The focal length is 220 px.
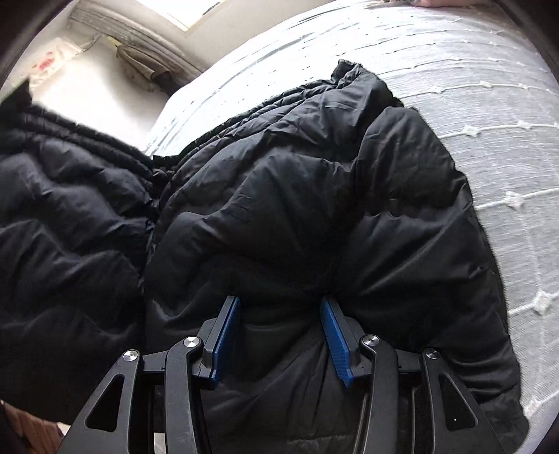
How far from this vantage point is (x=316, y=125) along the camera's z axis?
0.12 meters

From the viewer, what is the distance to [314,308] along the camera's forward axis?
0.354ft

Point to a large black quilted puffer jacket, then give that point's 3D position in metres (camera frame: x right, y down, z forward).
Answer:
(297, 196), at (0.009, -0.022, 0.105)

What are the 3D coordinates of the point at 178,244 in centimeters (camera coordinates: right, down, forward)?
(-6.5, 0.3, 12.7)

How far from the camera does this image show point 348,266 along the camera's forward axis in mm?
100

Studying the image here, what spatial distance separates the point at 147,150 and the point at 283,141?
0.63m

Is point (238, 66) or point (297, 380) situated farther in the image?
point (238, 66)

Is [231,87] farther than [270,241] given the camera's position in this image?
Yes

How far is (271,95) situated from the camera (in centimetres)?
23.3

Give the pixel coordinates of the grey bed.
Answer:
[489,105]

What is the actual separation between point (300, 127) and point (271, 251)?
0.08 m

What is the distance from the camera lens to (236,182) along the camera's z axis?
13.6 cm

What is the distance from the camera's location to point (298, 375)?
8.6cm

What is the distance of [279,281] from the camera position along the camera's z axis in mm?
110

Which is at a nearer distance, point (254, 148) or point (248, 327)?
point (248, 327)

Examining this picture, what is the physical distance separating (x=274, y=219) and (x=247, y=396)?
9.5 cm

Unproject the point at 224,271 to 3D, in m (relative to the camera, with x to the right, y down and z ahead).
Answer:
(-0.031, 0.017, 0.115)

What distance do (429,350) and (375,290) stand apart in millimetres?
38

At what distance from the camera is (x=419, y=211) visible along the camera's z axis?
3.37 inches
